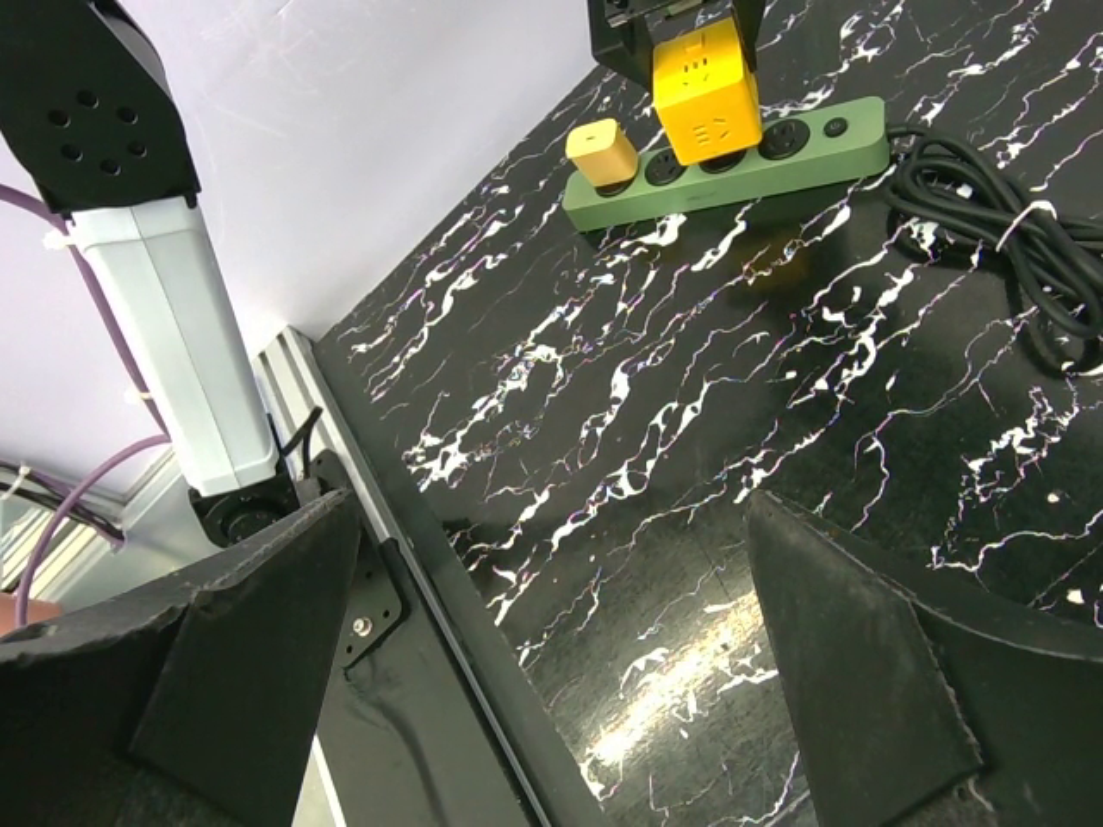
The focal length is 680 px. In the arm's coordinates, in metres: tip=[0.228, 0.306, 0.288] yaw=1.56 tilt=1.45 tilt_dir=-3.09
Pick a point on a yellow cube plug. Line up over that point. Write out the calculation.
Yellow cube plug: at (707, 90)
Spot straight below the gripper: (806, 697)
Gap right in the picture ≈ 0.032 m (measured in the arm's xy plane; from this camera angle, the point appears left of the landing spot)
Gap up in the picture ≈ 0.340 m
Picture right, in the arm's axes = (cos(yaw), sin(yaw)) = (cos(1.56), sin(1.56)) = (0.011, 1.000)
Picture up, in the arm's axes = (-sin(yaw), cos(yaw)) = (-1.000, 0.011)
Move = gap right × picture right + gap up × picture up = 0.032 × (0.011, 1.000) + 0.340 × (-1.000, 0.011) = (-0.340, 0.036) m
Goal = tip + move = (0.228, 0.306) + (-0.340, 0.036) = (-0.112, 0.342) m
Distance to move = √((-0.340)² + 0.036²) = 0.342 m
Lined up already (within 0.02 m)? 0.342 ≥ 0.02, so no
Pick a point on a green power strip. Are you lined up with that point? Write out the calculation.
Green power strip: at (848, 155)
Spot straight below the gripper: (806, 697)
Gap right in the picture ≈ 0.102 m
Gap up in the picture ≈ 0.328 m
Picture right, in the arm's axes = (cos(yaw), sin(yaw)) = (cos(1.56), sin(1.56)) = (0.011, 1.000)
Picture up, in the arm's axes = (-sin(yaw), cos(yaw)) = (-1.000, 0.011)
Move = gap right × picture right + gap up × picture up = 0.102 × (0.011, 1.000) + 0.328 × (-1.000, 0.011) = (-0.327, 0.106) m
Goal = tip + move = (0.228, 0.306) + (-0.327, 0.106) = (-0.099, 0.412) m
Distance to move = √((-0.327)² + 0.106²) = 0.344 m
Lined up (within 0.02 m)? 0.344 ≥ 0.02, so no
